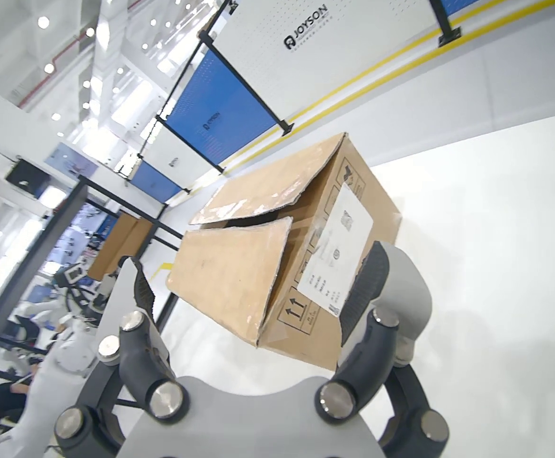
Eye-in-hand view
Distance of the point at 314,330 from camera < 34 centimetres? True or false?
true
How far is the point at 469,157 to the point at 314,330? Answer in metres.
Looks like 0.316 metres.
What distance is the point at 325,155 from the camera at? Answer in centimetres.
Around 25.7 centimetres.
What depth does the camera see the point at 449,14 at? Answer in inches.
Roughly 55.6 inches.
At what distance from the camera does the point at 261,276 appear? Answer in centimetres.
22.8 centimetres.
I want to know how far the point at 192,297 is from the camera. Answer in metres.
0.305 metres from the camera.
